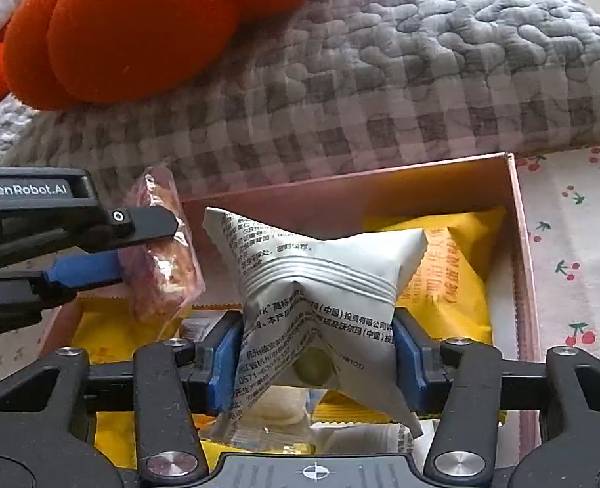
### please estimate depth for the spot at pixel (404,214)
~9.9 in

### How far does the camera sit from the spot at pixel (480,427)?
~2.6 in

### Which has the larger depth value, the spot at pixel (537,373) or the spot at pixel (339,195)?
The spot at pixel (339,195)

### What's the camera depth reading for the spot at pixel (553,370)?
~3.2 in

